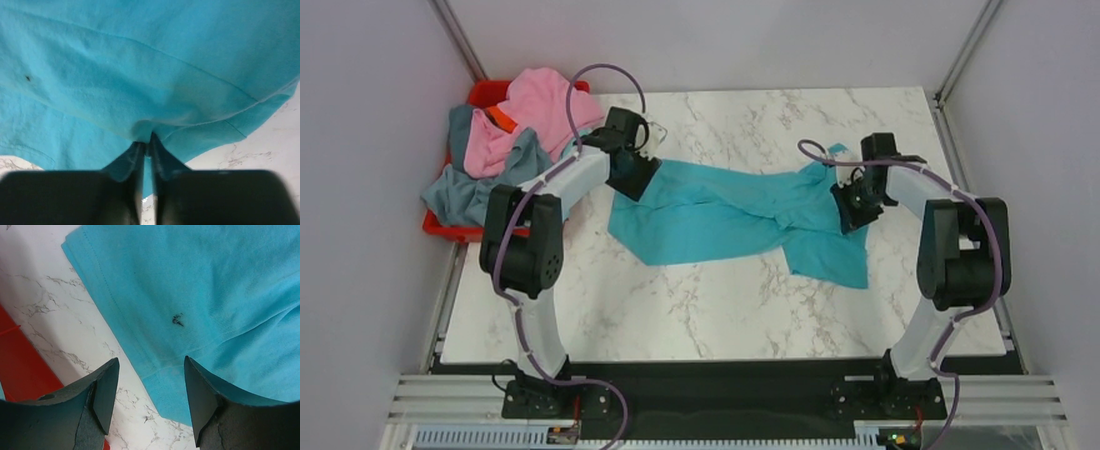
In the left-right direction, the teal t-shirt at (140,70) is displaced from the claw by 0.003 metres to the left.
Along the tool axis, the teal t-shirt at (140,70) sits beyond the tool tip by 0.008 metres.
